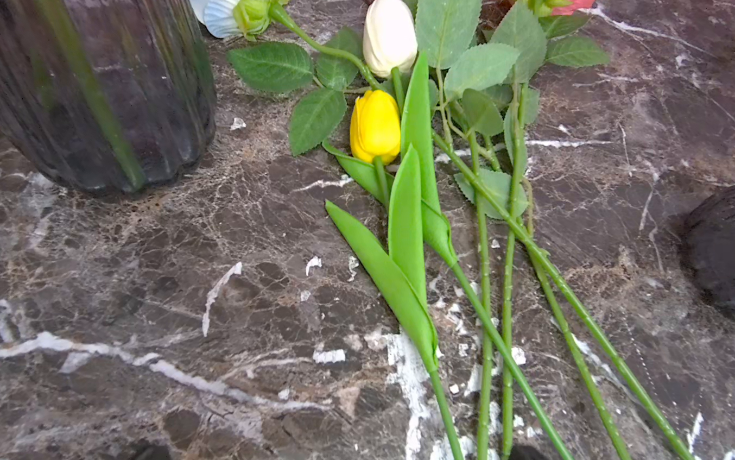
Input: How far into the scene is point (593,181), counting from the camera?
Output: It's 31.2 centimetres away.
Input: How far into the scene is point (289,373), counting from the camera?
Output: It's 18.8 centimetres away.
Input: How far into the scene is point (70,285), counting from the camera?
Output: It's 17.3 centimetres away.
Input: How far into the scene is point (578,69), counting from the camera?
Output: It's 36.4 centimetres away.
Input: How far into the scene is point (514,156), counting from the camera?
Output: It's 28.1 centimetres away.
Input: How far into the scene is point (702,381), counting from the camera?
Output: It's 26.7 centimetres away.
